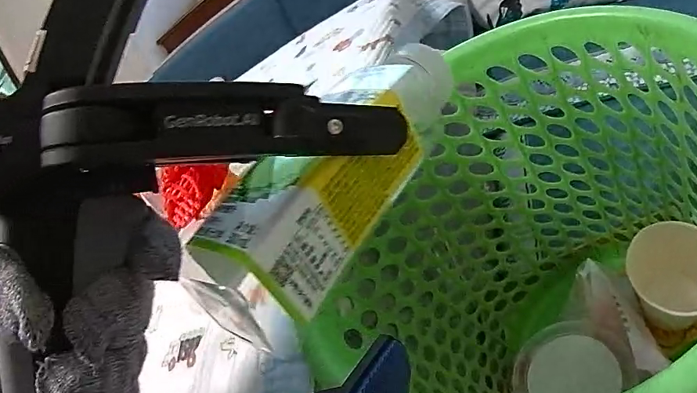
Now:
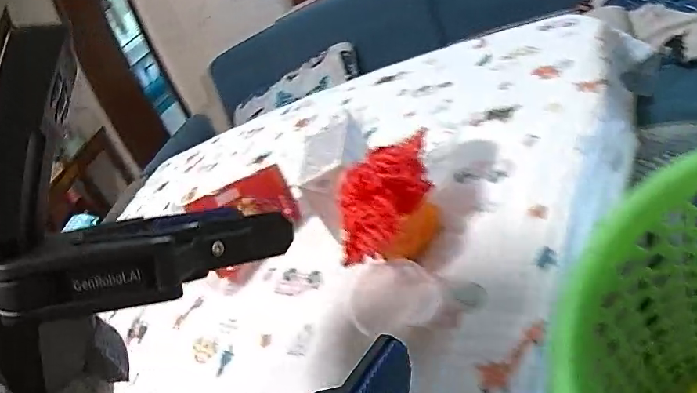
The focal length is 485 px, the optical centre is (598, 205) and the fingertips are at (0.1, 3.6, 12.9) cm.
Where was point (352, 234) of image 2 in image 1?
[170, 213]
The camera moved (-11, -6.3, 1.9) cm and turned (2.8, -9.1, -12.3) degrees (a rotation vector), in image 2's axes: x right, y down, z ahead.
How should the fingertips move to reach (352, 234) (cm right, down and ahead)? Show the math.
In image 1: (170, 213)
Lens distortion: too large to triangulate
Estimated depth ≈ 27.6 cm
Right of the camera ≈ -15.5 cm
Down from the camera ≈ 1.9 cm
From the fingertips = (right, down, depth) - fingertips = (-15.5, 1.9, 27.6) - (0.1, 3.6, 12.9) = (-15.6, -1.7, 14.7) cm
Is that point where the fingertips would close? no
